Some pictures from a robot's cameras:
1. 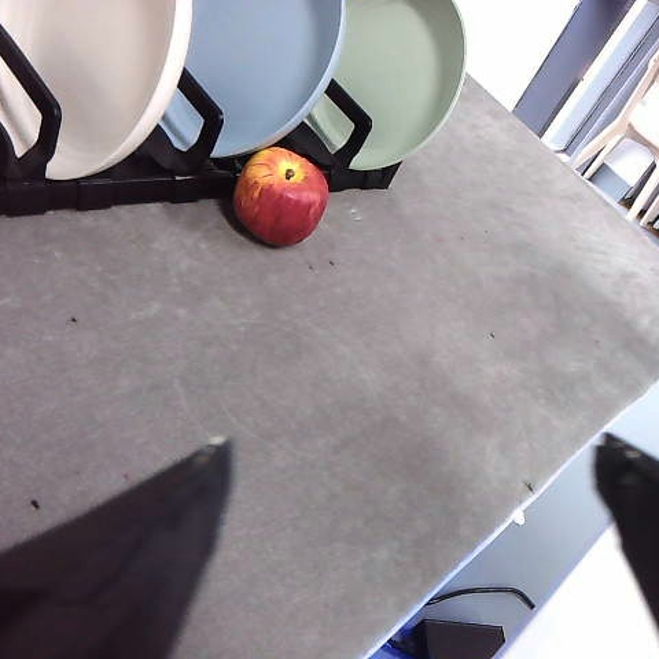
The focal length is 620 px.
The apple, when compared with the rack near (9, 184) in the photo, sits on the right.
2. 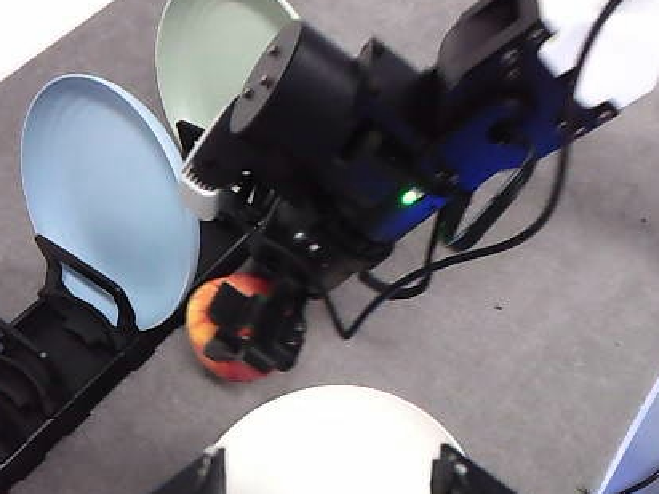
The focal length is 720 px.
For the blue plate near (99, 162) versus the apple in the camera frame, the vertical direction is up.
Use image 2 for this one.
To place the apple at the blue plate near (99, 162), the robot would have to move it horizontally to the left in the image.
